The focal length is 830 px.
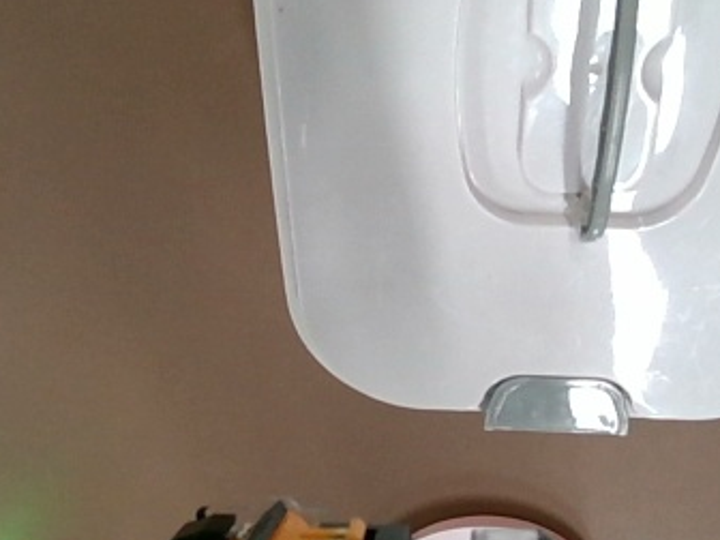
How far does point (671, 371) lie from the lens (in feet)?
1.136

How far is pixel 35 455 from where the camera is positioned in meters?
0.635

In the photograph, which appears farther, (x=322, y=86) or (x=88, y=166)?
(x=88, y=166)

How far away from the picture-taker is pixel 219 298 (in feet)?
1.775

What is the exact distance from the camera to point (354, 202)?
32.6 centimetres

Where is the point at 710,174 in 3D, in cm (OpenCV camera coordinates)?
(13.0, -3.6, 30.2)

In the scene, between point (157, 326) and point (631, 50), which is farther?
point (157, 326)

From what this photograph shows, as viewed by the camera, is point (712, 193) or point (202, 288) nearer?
point (712, 193)

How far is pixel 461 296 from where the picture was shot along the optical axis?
34.2 centimetres

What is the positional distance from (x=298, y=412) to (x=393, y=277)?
0.266 meters

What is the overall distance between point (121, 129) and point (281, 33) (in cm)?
22.5

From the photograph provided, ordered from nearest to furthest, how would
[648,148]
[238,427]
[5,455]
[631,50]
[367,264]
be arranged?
[631,50], [648,148], [367,264], [238,427], [5,455]

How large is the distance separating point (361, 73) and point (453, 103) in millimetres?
34

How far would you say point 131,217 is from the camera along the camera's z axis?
51.8 cm

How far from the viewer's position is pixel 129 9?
1.491 feet

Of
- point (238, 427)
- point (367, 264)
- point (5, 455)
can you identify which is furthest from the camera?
point (5, 455)

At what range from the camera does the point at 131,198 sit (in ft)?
1.681

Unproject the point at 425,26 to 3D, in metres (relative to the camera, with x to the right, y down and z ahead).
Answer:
(0.023, -0.083, 0.287)

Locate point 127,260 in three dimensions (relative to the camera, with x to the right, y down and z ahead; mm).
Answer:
(-146, -6, 535)

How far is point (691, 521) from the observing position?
60.3 centimetres

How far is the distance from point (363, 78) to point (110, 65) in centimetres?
22.6

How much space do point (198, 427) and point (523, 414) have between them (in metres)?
0.308

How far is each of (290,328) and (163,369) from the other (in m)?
0.099
